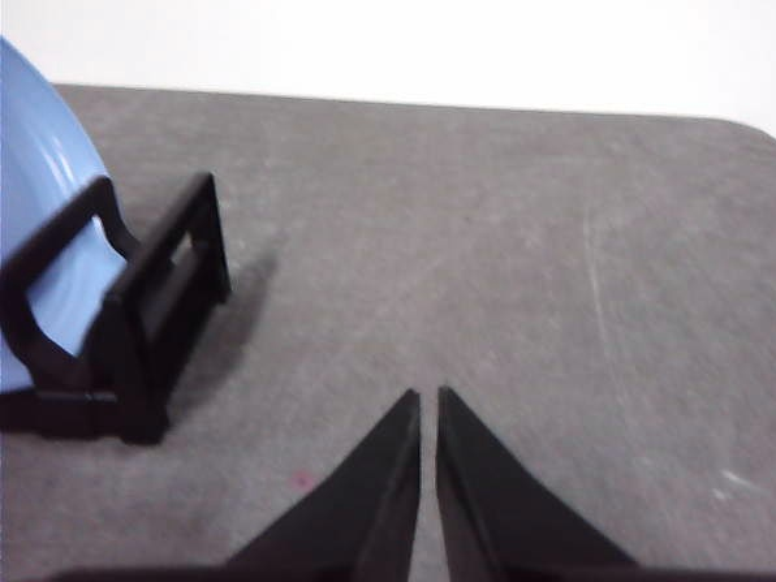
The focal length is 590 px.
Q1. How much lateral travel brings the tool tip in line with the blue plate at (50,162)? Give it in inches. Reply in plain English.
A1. I need to move sideways to line up with the blue plate at (50,162), and the move is 8.2 in left.

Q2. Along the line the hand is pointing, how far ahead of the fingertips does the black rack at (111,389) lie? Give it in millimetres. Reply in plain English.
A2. Measured along the approach axis, the fingertips are short of the black rack at (111,389) by 118 mm.

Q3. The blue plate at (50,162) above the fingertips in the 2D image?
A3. Yes.

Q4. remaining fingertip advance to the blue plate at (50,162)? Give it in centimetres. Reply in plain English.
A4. Along where the gripper points, the separation between its tips and the blue plate at (50,162) is 21.9 cm.

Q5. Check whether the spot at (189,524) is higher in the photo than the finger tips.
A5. No.

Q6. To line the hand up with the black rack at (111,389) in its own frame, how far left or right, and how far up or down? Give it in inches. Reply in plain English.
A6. The sideways and vertical offset from the gripper's axis to the black rack at (111,389) is 5.5 in left and 2.8 in down.

